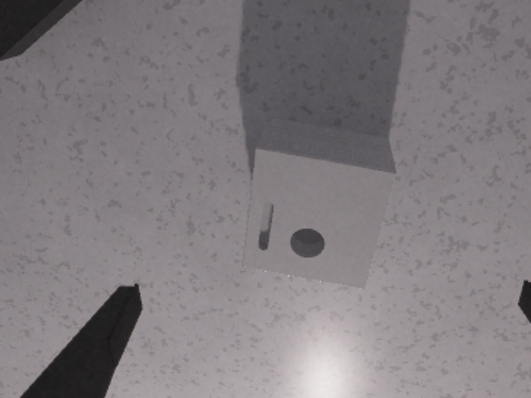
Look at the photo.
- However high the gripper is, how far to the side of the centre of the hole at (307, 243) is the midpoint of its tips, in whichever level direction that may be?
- 5 centimetres
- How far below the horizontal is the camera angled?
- 61°
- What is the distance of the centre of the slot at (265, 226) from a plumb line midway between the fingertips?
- 6 centimetres
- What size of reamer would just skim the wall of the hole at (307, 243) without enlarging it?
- 2 centimetres
